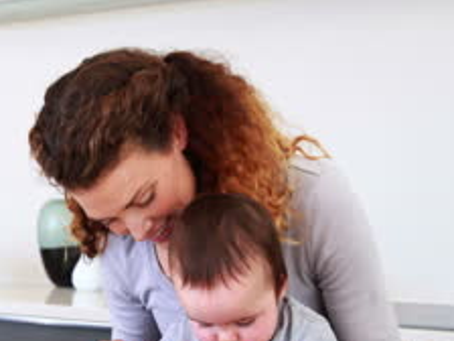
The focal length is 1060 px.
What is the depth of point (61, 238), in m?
3.000
